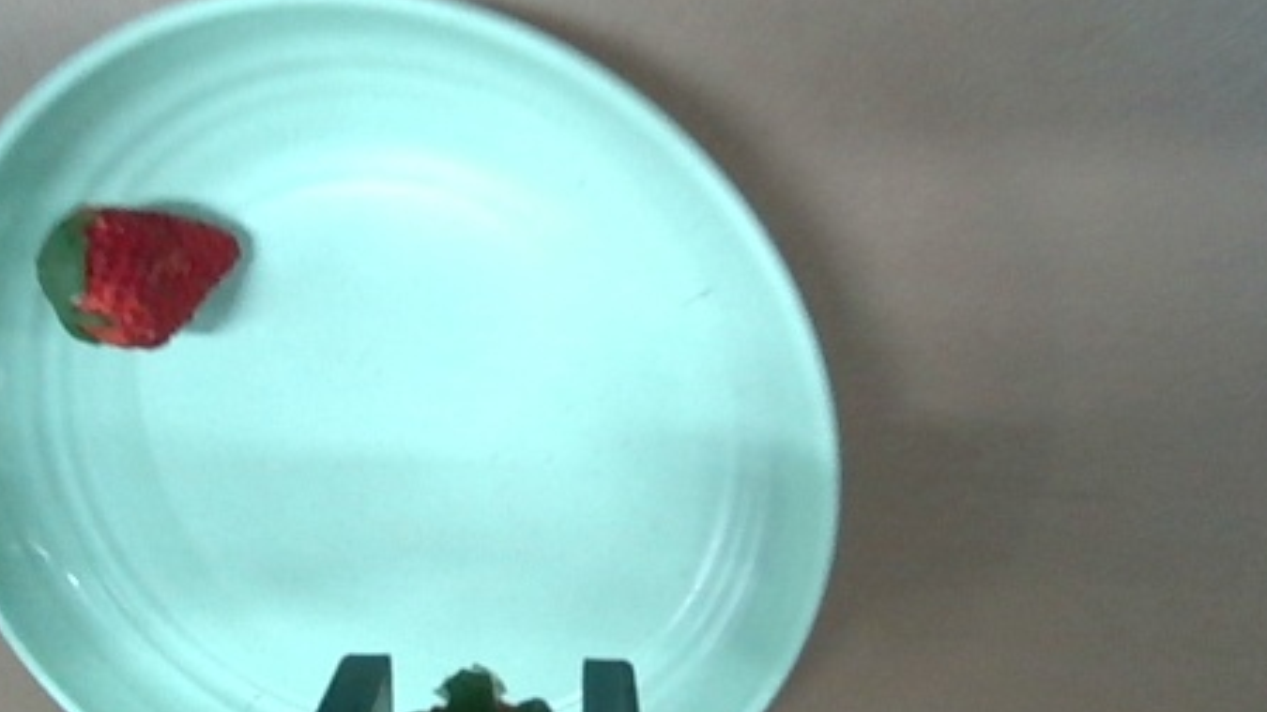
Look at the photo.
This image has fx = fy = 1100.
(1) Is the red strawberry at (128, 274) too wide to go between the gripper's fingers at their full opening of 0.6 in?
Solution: yes
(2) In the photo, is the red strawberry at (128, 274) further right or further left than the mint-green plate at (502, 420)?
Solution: left
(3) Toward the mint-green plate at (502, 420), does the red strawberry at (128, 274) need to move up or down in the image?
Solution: down
